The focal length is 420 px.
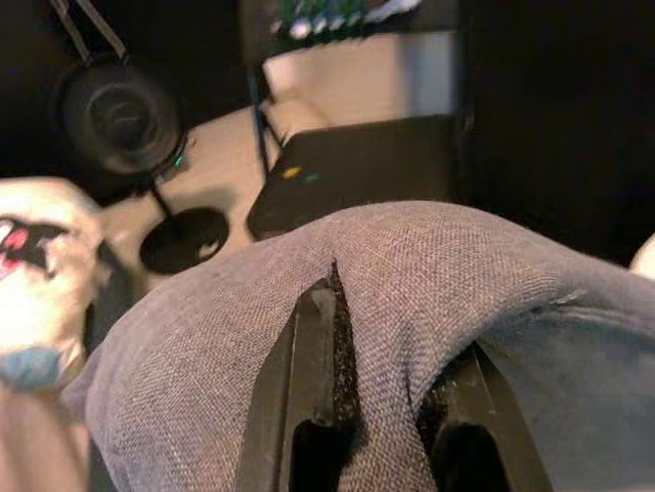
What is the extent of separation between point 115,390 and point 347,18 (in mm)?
764

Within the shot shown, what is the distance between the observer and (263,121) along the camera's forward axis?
0.89 metres

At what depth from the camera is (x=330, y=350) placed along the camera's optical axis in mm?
74

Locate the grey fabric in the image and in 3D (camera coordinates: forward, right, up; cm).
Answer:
(430, 278), at (8.3, 2.0, -0.7)

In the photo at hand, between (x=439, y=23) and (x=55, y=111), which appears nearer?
(x=439, y=23)

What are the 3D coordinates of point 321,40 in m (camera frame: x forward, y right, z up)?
(0.778, -0.013, 0.375)

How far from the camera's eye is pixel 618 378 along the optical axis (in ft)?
0.37

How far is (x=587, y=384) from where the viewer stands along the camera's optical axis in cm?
11.2

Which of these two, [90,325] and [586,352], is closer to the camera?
[586,352]

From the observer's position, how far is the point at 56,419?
679 millimetres

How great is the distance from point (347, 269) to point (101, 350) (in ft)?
0.46

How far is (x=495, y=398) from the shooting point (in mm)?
68

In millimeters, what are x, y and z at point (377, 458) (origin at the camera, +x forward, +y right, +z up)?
(66, 8, -35)

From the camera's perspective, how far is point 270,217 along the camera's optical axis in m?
0.79

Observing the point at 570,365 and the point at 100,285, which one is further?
the point at 100,285

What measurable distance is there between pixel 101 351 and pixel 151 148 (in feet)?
3.59

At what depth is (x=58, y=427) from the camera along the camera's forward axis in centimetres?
67.7

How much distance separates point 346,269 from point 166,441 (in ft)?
0.18
